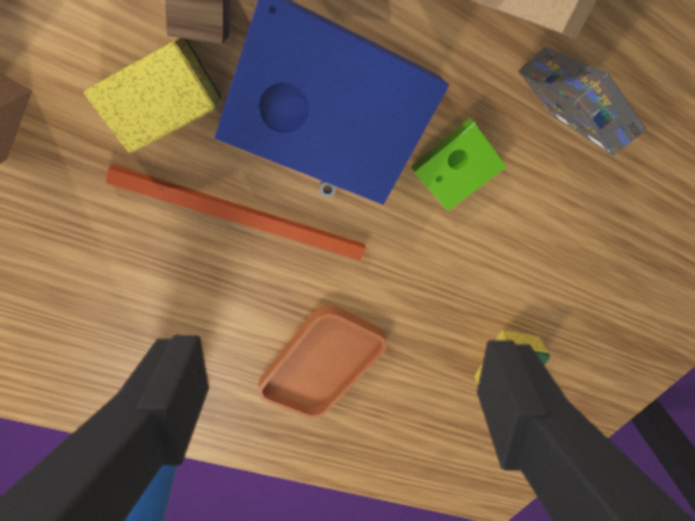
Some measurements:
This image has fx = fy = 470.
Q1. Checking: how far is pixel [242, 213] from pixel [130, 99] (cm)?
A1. 14.7

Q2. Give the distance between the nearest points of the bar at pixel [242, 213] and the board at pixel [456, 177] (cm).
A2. 9.5

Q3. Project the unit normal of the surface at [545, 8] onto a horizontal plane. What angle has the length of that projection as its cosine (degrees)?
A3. 36

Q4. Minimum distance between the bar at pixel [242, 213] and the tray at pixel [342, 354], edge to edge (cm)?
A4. 7.8

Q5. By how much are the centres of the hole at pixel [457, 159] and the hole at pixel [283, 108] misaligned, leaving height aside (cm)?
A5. 17.7

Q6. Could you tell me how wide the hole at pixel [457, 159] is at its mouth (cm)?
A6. 2.1

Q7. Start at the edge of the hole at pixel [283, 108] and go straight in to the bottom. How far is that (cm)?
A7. 0.8

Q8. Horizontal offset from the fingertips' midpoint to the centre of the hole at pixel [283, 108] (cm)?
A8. 4.0

